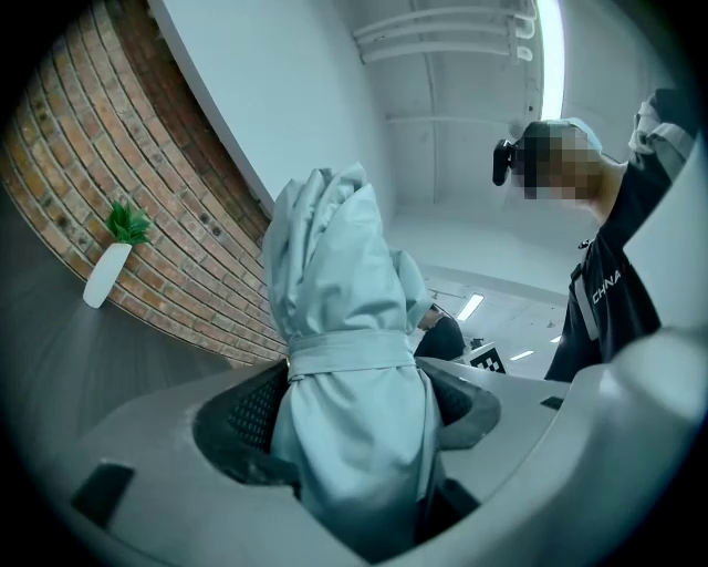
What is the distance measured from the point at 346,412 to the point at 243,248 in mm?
822

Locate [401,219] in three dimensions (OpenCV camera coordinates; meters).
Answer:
(0.629, -0.777, 2.065)

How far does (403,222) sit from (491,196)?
1.260m

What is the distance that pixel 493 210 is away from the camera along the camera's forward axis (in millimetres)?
1655

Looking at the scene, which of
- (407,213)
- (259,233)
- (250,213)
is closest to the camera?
(250,213)

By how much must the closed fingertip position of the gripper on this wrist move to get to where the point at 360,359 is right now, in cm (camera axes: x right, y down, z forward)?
(-0.4, -0.6, -1.8)

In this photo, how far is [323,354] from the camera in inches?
3.62

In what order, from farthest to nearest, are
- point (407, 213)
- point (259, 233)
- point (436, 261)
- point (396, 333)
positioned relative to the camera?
1. point (407, 213)
2. point (436, 261)
3. point (259, 233)
4. point (396, 333)

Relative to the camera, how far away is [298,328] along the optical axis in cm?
9.8

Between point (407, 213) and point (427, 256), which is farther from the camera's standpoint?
point (407, 213)

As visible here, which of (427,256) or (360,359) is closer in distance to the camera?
(360,359)

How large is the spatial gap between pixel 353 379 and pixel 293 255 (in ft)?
0.274

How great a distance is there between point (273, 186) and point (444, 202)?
220.9 cm

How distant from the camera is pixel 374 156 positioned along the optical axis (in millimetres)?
1303

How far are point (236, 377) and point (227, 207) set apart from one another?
77.1 cm

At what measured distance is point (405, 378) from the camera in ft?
0.281

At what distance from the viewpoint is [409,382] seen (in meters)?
0.083

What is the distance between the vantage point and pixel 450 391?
0.231 feet

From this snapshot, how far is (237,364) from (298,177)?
1.023 metres

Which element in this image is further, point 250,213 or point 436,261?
point 436,261

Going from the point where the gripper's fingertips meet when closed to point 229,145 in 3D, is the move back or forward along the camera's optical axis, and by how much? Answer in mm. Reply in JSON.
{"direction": "forward", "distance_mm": 322}

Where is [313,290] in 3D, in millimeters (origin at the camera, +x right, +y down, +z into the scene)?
(-24, 7, 98)

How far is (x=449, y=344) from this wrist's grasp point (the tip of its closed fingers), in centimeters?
100.6

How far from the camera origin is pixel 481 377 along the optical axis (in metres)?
0.066

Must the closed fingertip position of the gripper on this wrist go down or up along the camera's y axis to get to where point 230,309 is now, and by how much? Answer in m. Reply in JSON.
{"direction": "down", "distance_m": 0.092}

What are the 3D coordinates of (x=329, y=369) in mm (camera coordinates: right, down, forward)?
(-14, 52, 88)

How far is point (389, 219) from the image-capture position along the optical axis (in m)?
2.001
